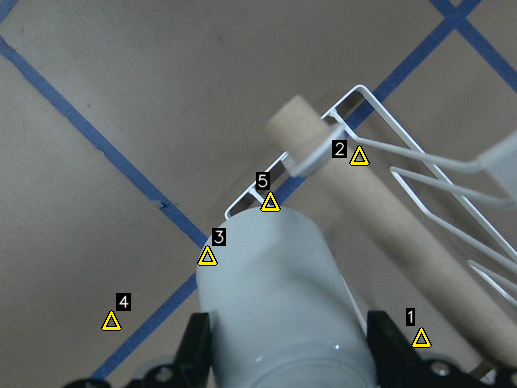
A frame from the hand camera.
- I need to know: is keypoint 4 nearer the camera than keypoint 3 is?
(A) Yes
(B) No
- (B) No
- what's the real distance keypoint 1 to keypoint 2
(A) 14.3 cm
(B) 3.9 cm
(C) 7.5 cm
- (A) 14.3 cm
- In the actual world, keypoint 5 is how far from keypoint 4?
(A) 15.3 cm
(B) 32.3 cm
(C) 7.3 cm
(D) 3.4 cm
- (A) 15.3 cm
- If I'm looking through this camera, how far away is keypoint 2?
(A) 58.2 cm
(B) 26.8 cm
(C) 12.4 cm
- (B) 26.8 cm
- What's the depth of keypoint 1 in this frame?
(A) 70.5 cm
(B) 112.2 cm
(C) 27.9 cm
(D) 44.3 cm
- (C) 27.9 cm
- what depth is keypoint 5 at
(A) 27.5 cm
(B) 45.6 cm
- (A) 27.5 cm
